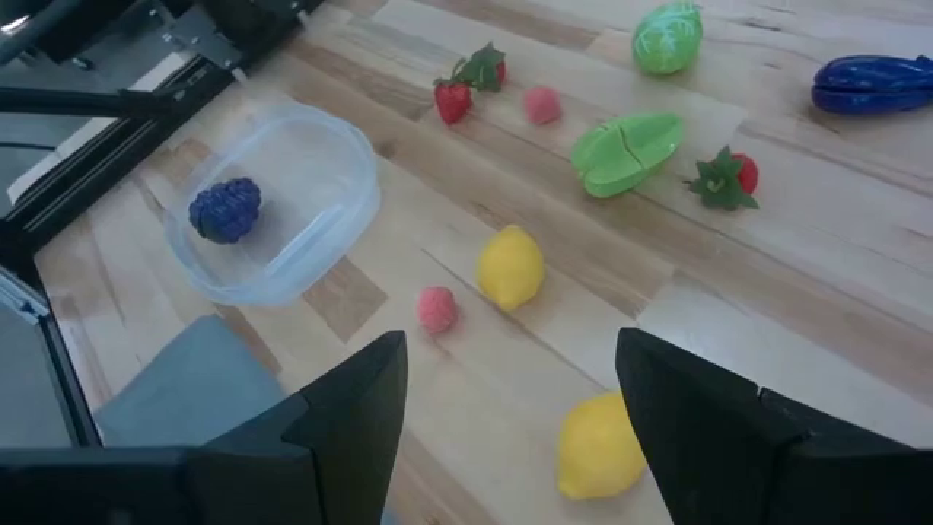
<question>Which thirds line would the green cabbage-like ball have to cross the centre of the frame to reach: right or left?</question>
<answer>left</answer>
<question>From the camera's view, to which side is the yellow lemon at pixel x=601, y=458 displaced from the gripper, right or left?</question>
<answer>right</answer>
